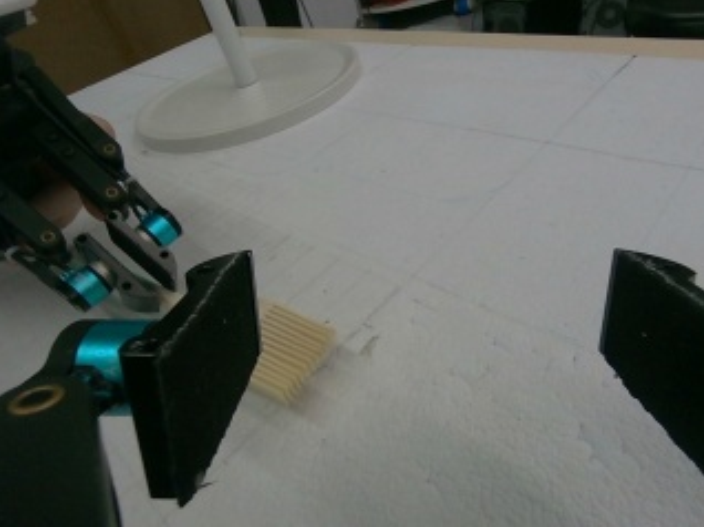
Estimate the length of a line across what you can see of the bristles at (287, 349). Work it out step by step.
True size ≈ 3.1 cm
Opposite edges: (269, 395), (301, 315)
Size in pixels = √((301 − 269)² + (395 − 315)²) = 86 px
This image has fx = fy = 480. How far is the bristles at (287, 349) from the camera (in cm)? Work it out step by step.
Distance = focal length × true size / size in pixels = 480 × 3.1 / 86 = 17.3 cm
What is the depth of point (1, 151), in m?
0.206
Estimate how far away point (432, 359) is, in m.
0.175
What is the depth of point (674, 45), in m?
0.329
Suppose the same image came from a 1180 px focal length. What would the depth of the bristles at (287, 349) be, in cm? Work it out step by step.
Distance = focal length × true size / size in pixels = 1180 × 3.1 / 86 = 42.5 cm
